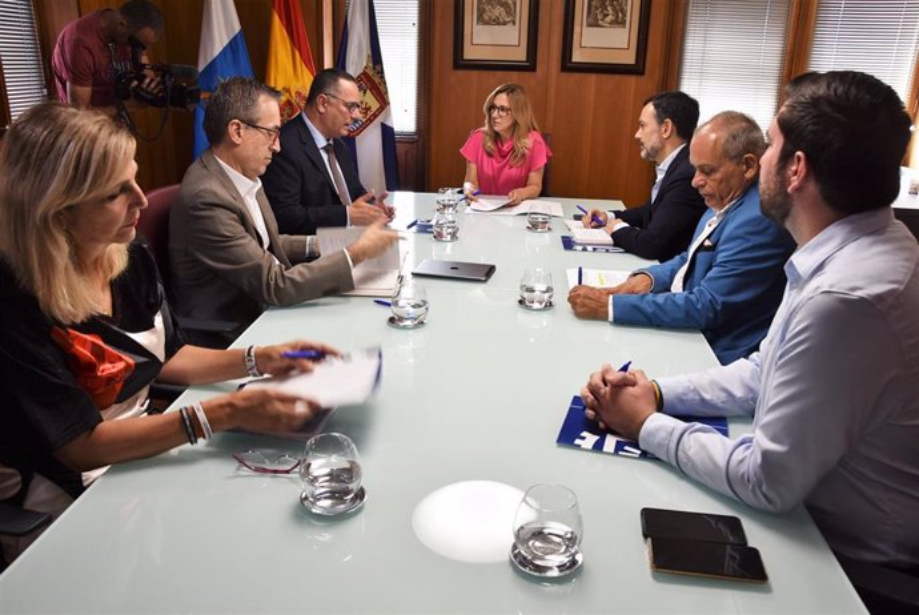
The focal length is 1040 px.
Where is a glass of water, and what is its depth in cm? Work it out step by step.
Pixel: (548, 530)
Opposite edges: (546, 575), (550, 485)
Size in pixels = sqrt((550 - 546)^2 + (575 - 485)^2) = 90 px
True size ≈ 11.8 cm
Distance = focal length * true size / size in pixels = 1040 * 11.8 / 90 = 136.4 cm
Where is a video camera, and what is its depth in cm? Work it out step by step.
Pixel: (167, 73)
Opposite edges: (120, 72), (200, 93)
Size in pixels = sqrt((200 - 120)^2 + (93 - 72)^2) = 83 px
True size ≈ 30.8 cm
Distance = focal length * true size / size in pixels = 1040 * 30.8 / 83 = 385.9 cm
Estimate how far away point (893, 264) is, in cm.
146.2
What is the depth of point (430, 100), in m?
5.01
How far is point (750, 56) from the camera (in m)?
4.79
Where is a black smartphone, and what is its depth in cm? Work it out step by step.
Pixel: (706, 559)
Opposite edges: (647, 550), (765, 567)
Size in pixels = sqrt((765 - 647)^2 + (567 - 550)^2) = 119 px
True size ≈ 15.4 cm
Distance = focal length * true size / size in pixels = 1040 * 15.4 / 119 = 134.6 cm
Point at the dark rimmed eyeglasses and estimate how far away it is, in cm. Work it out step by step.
Pixel: (268, 461)
Opposite edges: (233, 458), (301, 462)
Size in pixels = sqrt((301 - 233)^2 + (462 - 458)^2) = 68 px
True size ≈ 10.1 cm
Distance = focal length * true size / size in pixels = 1040 * 10.1 / 68 = 154.5 cm
